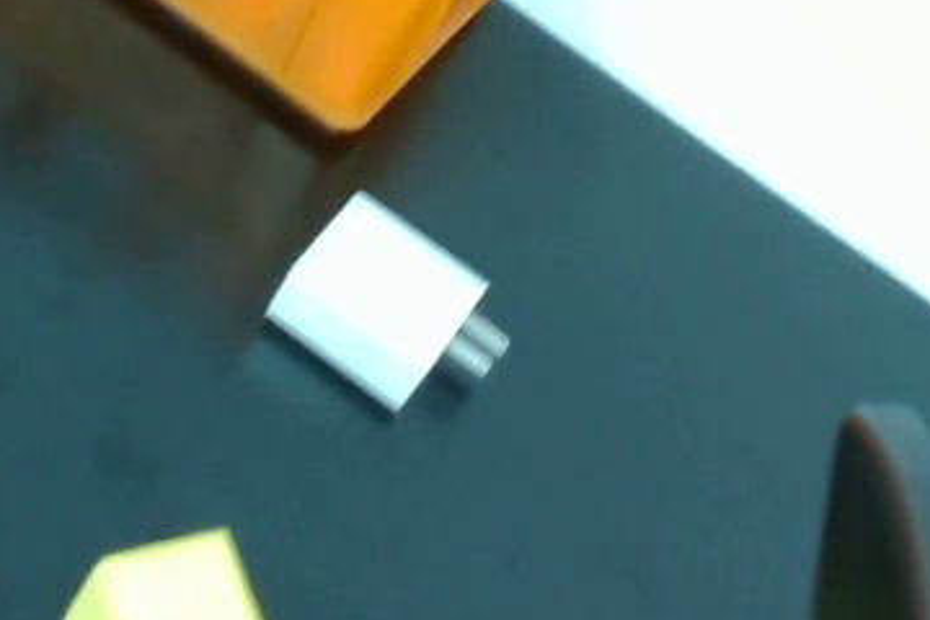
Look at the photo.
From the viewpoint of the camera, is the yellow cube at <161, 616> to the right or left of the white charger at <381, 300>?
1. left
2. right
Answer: 1
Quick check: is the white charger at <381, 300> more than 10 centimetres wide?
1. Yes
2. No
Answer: 2
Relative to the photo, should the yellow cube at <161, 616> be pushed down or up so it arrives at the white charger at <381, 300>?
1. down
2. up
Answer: 2
